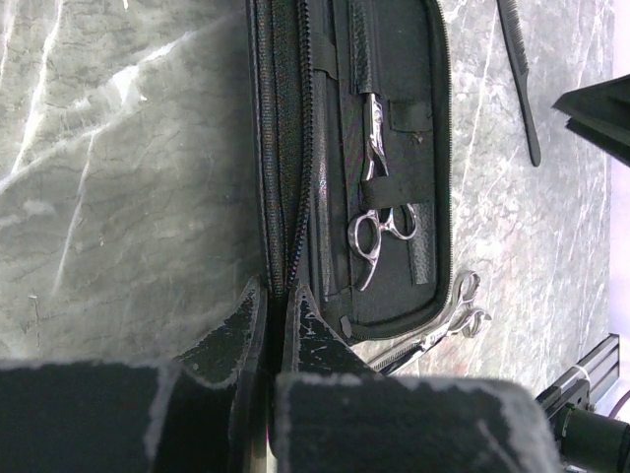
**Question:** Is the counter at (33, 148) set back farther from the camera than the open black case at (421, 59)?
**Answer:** no

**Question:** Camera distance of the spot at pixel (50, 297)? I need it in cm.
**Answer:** about 14.5cm

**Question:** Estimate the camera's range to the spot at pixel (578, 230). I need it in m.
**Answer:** about 0.544m

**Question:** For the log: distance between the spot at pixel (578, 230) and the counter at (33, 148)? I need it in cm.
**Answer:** about 58.9cm

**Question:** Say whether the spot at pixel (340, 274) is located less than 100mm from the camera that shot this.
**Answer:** no

